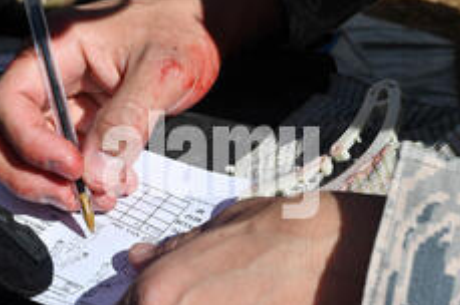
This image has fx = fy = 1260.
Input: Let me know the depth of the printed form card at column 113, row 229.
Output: 65.3 cm
